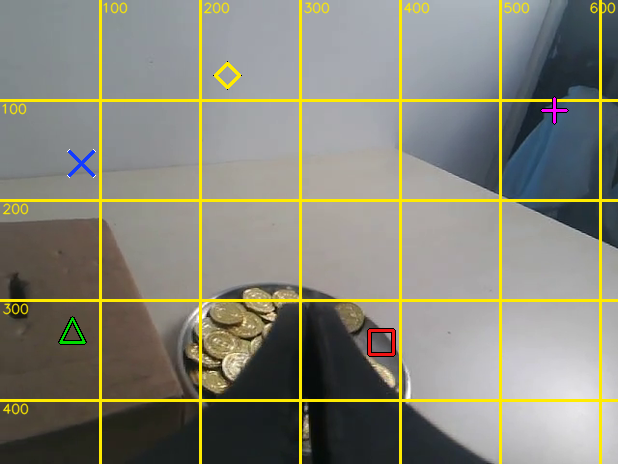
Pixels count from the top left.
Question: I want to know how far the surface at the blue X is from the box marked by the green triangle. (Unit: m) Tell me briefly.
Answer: I get 0.475 m.

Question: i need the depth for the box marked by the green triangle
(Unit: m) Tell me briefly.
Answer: Around 0.258 m.

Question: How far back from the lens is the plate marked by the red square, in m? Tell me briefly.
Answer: About 0.462 m from the camera.

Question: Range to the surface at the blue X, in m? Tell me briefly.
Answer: It's 0.673 m away.

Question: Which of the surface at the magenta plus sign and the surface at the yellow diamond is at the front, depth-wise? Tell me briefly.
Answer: Pretty sure it's the surface at the yellow diamond.

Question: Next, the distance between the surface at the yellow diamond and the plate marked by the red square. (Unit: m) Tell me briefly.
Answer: I get 0.491 m.

